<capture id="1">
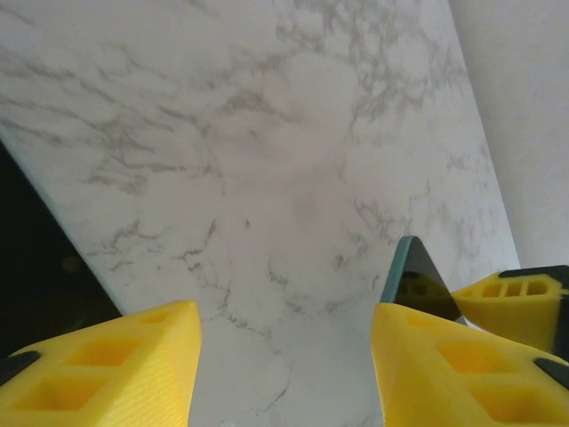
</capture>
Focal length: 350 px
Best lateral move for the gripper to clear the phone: left.
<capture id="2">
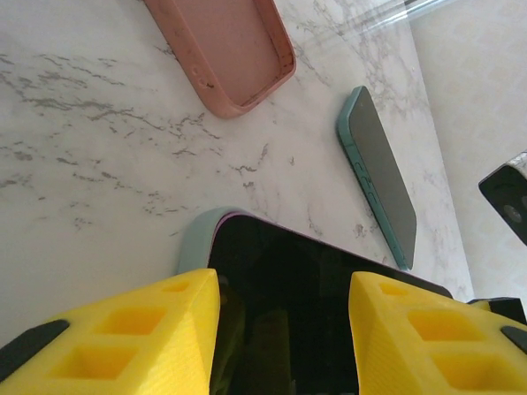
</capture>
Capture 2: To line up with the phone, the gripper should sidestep right.
